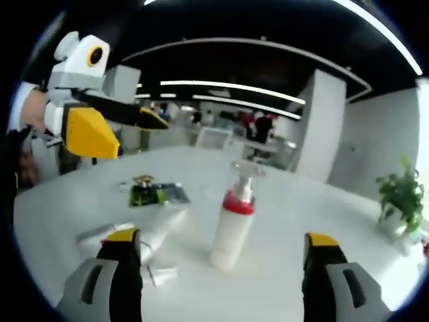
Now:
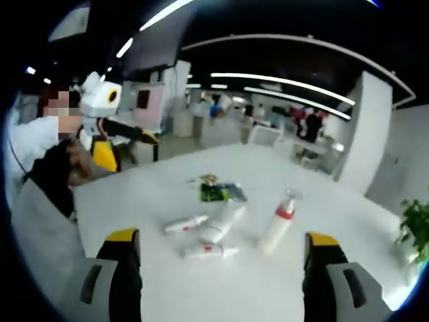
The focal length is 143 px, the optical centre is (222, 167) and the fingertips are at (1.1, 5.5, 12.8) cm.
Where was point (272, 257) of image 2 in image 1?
[233, 273]
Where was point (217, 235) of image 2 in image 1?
[144, 251]
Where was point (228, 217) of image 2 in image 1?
[162, 225]
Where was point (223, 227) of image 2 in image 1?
[155, 239]
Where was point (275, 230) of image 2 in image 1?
[232, 234]
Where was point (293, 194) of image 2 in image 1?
[248, 172]
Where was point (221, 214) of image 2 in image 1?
[152, 221]
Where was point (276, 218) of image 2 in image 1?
[226, 215]
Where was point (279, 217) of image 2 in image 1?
[232, 212]
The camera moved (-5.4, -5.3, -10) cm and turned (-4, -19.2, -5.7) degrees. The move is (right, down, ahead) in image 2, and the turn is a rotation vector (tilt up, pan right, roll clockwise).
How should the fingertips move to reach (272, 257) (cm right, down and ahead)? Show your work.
Match in image 1: (233, 273)
Lens distortion: too large to triangulate
Estimated depth: about 27.5 cm
Right of the camera: about 11.9 cm
Down from the camera: about 21.6 cm
From the fingertips = (right, down, depth) - fingertips = (11.9, 21.6, 27.5) - (1.1, 5.5, 12.8) = (10.8, 16.1, 14.7) cm
If I closed now, would that point be between the fingertips? no
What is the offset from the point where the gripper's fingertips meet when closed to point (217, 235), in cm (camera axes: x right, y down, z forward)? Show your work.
Match in image 1: (144, 251)
Lens distortion: too large to triangulate
Estimated depth: about 29.7 cm
Right of the camera: about -1.2 cm
Down from the camera: about 15.3 cm
From the fingertips = (right, down, depth) - fingertips = (-1.2, 15.3, 29.7) - (1.1, 5.5, 12.8) = (-2.3, 9.8, 16.9) cm
If I closed now, would that point be between the fingertips? no
